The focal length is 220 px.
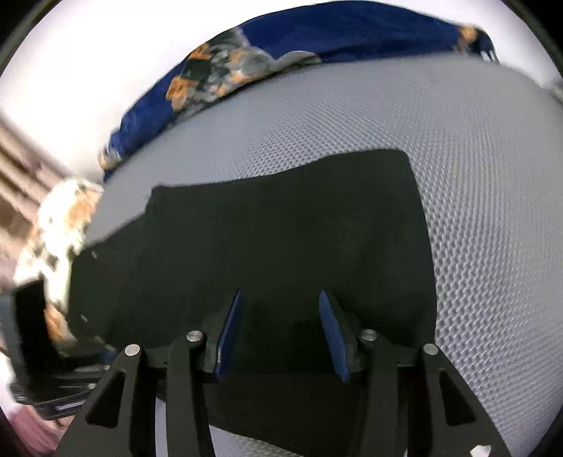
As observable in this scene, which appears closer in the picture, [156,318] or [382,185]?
[382,185]

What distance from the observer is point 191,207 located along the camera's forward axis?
200mm

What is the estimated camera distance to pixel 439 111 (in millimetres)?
146

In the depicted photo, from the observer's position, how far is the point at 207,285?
15.6 centimetres

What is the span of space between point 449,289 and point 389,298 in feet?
0.14

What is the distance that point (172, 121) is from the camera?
14.90 inches

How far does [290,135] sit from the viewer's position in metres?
0.21

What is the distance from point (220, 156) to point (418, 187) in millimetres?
219

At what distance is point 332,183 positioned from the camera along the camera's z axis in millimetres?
148

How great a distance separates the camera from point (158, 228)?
212 mm

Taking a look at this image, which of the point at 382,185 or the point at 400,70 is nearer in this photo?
the point at 382,185

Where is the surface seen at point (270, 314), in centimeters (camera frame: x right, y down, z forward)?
(-0.6, 4.6, 12.7)

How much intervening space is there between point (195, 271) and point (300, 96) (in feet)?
0.80

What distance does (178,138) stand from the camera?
34.6cm

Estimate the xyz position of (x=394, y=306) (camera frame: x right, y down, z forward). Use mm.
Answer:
(61, 36, 101)

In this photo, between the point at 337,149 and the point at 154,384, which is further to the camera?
the point at 337,149

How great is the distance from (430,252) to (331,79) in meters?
0.26
